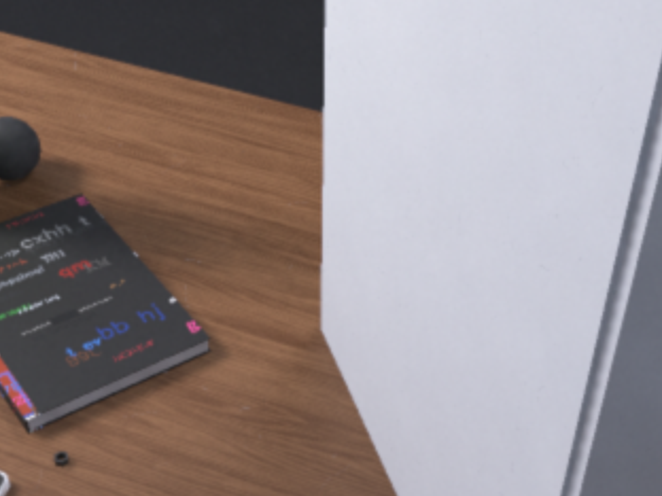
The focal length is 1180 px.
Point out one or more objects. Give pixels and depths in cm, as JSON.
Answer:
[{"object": "ball", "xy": [9, 147], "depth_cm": 103.7}, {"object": "book", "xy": [60, 310], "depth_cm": 92.1}]

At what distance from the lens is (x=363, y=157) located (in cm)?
73.3

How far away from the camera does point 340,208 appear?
80.8cm

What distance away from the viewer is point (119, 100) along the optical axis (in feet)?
3.874

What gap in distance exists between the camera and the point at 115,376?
86.7 cm

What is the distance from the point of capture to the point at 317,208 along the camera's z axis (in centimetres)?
105.1

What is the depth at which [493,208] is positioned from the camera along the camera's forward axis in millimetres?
547

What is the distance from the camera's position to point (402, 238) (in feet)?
2.257

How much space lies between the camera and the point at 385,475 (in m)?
0.816
